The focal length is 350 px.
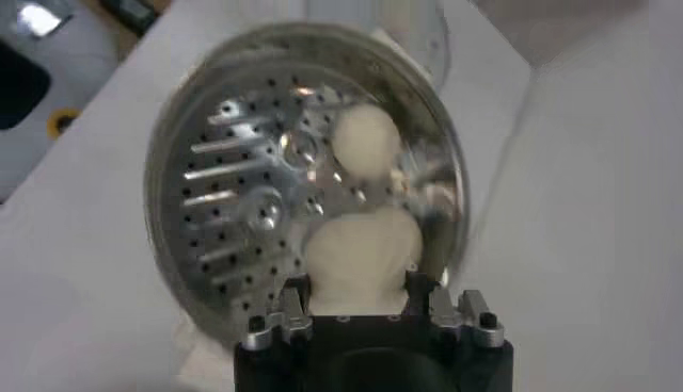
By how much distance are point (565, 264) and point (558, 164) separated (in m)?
0.185

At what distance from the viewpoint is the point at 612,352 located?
0.395 metres

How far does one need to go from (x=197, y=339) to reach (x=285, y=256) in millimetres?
115

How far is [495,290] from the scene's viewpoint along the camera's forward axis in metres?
0.555

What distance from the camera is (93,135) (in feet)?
1.373

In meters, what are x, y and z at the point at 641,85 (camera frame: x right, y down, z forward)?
(0.463, -0.182, 0.541)

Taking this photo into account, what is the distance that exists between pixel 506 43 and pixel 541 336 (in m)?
0.580

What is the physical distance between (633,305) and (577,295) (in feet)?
0.198

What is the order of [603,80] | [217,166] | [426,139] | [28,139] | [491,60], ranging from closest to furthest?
[217,166] → [426,139] → [603,80] → [491,60] → [28,139]

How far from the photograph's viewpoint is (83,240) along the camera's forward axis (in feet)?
1.321

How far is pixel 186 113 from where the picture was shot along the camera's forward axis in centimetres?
31.1

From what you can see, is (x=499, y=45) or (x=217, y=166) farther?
(x=499, y=45)

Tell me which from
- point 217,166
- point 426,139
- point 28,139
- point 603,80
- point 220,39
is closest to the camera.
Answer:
point 217,166

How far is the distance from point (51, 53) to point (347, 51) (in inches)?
33.95

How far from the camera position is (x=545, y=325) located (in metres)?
0.466

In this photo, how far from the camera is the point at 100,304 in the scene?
0.402 metres

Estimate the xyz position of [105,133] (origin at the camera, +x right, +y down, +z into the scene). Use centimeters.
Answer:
(-29.1, -8.4, 42.4)

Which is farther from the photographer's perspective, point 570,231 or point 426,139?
point 570,231

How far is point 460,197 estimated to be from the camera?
37.0 centimetres

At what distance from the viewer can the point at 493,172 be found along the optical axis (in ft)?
2.243

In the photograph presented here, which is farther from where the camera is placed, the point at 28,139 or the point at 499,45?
the point at 28,139

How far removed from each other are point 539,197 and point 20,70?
1113 mm

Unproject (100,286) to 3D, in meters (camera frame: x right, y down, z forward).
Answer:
(-0.283, 0.097, 0.404)
